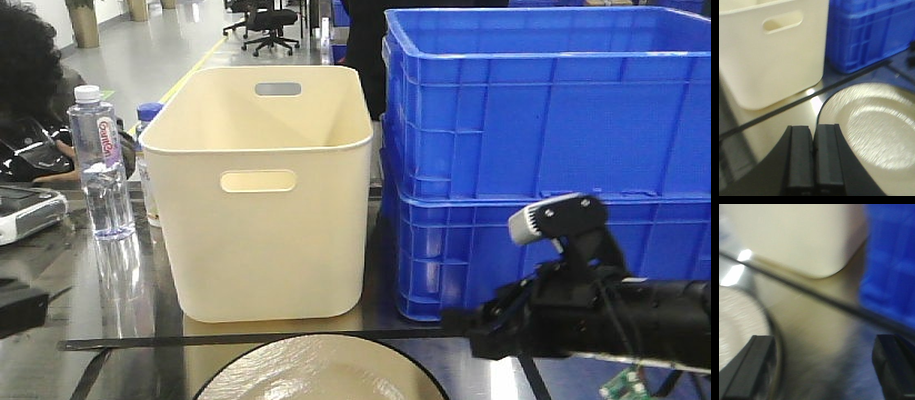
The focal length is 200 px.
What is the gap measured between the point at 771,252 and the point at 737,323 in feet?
0.53

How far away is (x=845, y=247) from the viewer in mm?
311

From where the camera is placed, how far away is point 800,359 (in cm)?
25.9

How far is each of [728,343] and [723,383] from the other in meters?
0.17

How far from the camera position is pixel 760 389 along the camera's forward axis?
84mm

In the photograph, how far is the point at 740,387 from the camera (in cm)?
7.6

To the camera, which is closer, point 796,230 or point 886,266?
point 886,266

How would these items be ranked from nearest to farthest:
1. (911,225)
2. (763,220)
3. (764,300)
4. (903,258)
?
(911,225), (903,258), (763,220), (764,300)

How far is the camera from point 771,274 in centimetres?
37.6

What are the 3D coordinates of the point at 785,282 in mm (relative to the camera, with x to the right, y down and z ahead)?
(-56, -35, 358)

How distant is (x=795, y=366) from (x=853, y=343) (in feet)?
0.26

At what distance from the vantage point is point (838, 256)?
12.25 inches

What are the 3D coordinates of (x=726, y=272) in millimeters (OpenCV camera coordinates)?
(-176, -59, 400)

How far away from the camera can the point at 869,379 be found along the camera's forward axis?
0.768 feet

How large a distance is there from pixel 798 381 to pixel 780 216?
0.21 m

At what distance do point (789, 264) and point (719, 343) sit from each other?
17.2 centimetres

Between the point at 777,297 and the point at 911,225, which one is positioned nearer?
the point at 911,225

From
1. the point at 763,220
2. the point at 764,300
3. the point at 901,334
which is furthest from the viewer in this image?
the point at 764,300

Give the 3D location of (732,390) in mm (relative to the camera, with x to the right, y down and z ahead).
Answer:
(-30, 32, 75)

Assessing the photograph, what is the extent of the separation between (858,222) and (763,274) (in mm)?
193

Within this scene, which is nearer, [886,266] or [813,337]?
[886,266]

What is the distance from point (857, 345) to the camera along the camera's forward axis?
262mm

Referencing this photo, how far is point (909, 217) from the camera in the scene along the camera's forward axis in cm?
17.5
